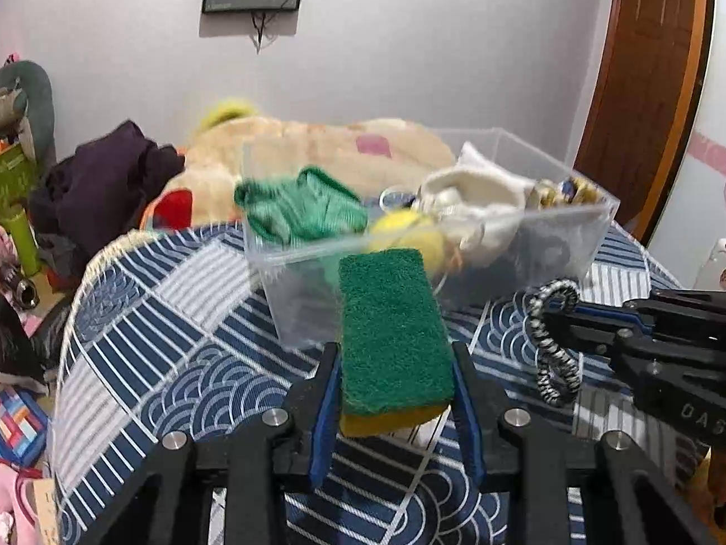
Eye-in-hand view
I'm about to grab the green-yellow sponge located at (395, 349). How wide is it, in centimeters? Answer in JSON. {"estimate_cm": 3.5}
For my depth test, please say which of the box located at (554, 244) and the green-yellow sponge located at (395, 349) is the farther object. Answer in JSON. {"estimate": "box"}
